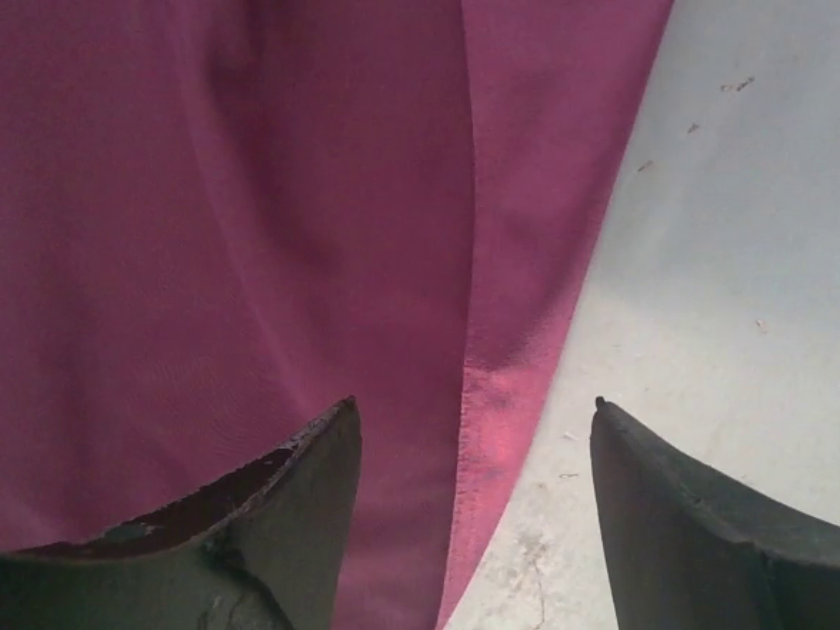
Prompt: How far away along the pointing direction is the fabric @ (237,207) from the gripper fingertips?
1. 5.9 cm
2. 11.0 cm
Response: 1

Prompt: Relative to my gripper, is the fabric on the left or the right?
1. right
2. left
Response: 2

